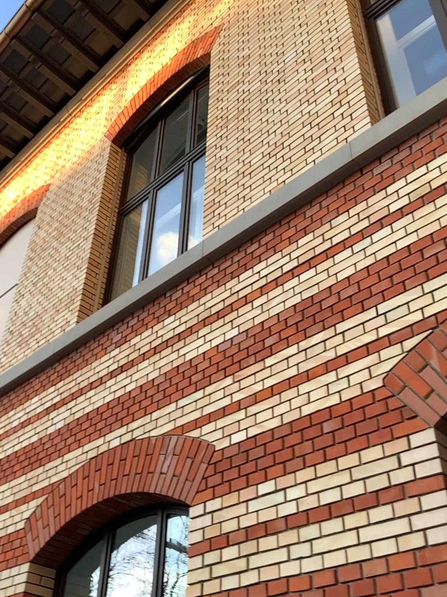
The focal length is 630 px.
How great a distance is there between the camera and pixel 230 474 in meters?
3.51

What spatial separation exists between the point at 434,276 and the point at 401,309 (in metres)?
0.23

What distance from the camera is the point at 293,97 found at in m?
4.96

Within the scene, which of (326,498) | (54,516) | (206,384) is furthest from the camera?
(54,516)

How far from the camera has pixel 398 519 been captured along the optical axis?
107 inches

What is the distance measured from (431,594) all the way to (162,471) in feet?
6.26

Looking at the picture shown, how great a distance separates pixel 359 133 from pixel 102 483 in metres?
2.91

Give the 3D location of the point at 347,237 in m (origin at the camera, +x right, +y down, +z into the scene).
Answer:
(0.74, -0.36, 3.80)

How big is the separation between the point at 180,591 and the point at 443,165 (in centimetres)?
270

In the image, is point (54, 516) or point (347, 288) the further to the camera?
point (54, 516)

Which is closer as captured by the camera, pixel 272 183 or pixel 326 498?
pixel 326 498

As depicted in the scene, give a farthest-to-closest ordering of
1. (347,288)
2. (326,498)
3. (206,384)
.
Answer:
(206,384)
(347,288)
(326,498)

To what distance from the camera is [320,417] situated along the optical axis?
10.8ft

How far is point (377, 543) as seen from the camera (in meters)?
2.73

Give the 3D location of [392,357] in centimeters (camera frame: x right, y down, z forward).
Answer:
(83, 29, 315)

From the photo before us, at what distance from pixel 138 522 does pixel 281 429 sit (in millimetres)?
1479

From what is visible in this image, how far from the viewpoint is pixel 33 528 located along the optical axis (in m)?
4.70

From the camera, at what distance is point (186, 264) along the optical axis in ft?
15.9

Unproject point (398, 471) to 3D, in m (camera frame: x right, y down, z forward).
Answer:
(0.78, 0.77, 2.82)

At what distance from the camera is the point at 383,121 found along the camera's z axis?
12.8 ft

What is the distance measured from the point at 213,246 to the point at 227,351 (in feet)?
3.15

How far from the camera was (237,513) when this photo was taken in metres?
3.34
